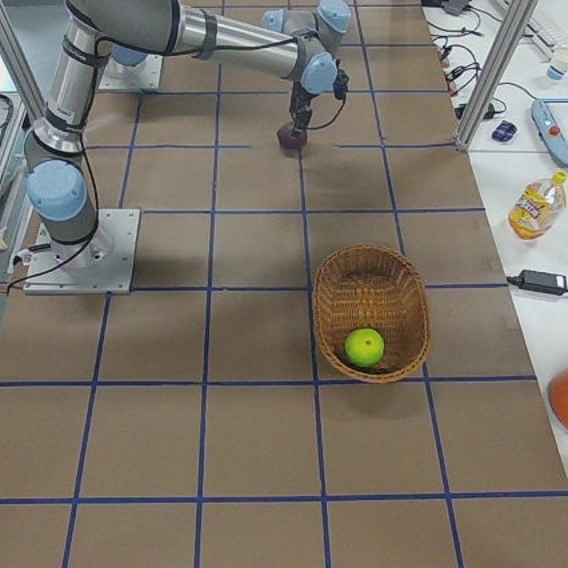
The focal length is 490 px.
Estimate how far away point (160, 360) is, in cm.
109.0
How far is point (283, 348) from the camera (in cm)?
110.4
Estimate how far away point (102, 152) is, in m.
1.40
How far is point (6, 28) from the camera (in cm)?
110.5
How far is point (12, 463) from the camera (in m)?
0.98
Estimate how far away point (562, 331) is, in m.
1.20
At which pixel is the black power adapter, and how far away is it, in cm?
(527, 279), 126.0 cm
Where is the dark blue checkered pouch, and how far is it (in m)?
(504, 131), 1.527 m
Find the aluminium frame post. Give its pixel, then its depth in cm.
(515, 26), 110.2 cm
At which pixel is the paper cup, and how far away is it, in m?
(563, 58), 1.626 m
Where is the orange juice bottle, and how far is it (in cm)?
(538, 206), 126.1 cm
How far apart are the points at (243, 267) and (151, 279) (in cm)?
22.6
